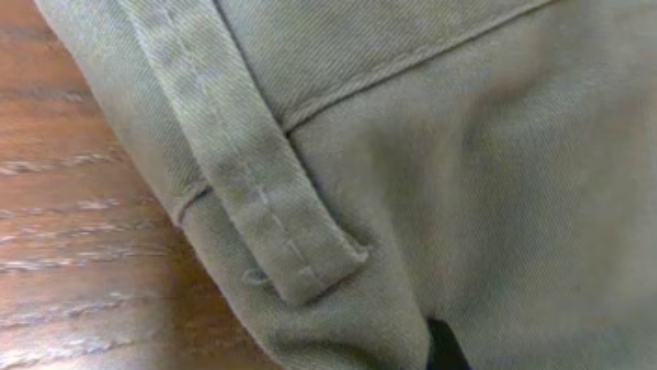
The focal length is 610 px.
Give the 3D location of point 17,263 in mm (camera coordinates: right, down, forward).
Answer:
(-51, 13, 107)

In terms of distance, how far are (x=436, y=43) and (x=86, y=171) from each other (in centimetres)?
6.5

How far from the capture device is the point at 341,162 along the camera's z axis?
0.107m

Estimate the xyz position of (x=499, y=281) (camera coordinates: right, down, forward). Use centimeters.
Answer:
(3.4, 1.9, 11.6)

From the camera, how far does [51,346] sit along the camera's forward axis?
0.358 feet

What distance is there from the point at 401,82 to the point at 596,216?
4.9cm

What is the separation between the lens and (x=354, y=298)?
104mm

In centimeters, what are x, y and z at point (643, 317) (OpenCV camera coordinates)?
(6.5, 2.7, 11.9)

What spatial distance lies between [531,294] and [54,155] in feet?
0.297

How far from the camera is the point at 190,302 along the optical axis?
0.365 ft

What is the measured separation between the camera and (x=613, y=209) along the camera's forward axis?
0.117 meters

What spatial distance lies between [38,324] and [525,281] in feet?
0.289

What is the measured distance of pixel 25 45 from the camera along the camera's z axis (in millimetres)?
105

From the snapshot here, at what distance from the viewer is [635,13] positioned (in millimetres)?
114

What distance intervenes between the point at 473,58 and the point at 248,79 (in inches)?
1.62

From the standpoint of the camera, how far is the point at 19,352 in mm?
109

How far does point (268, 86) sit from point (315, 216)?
2.4 centimetres

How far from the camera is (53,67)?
10.6 centimetres
